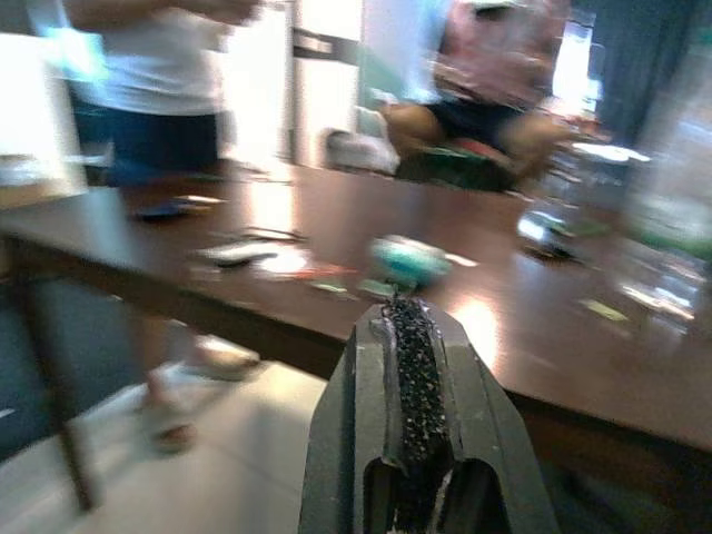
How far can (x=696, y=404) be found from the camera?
337 millimetres

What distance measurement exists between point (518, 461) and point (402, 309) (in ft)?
0.126

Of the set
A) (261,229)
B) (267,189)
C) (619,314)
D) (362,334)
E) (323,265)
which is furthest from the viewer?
(267,189)

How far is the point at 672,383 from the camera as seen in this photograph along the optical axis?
14.22 inches

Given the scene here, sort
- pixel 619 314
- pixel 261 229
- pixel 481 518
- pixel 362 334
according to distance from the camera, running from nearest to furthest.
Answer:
pixel 481 518 < pixel 362 334 < pixel 619 314 < pixel 261 229

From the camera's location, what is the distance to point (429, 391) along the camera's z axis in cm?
7.6

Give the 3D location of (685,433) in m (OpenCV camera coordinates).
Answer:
(0.224, 0.117, 0.307)

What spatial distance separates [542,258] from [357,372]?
58.5 cm

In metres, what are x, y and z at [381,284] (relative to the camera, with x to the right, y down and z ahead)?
(0.027, 0.025, 0.517)

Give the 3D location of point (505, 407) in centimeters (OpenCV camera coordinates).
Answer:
(2.5, 2.4, 7.6)

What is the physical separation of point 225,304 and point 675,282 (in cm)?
46.2

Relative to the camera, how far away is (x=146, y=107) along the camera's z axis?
3.288 ft

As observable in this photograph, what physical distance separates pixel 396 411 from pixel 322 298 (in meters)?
0.416

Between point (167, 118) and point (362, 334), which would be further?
point (167, 118)

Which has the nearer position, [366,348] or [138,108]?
[366,348]

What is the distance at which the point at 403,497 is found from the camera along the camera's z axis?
6.7cm

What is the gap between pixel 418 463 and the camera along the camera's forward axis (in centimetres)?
6.6

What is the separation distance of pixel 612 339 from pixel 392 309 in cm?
39.9

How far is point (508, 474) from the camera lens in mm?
66

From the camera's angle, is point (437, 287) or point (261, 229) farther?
point (261, 229)

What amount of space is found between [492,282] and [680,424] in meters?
0.246

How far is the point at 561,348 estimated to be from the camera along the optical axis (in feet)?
1.329

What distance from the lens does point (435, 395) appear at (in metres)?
0.075
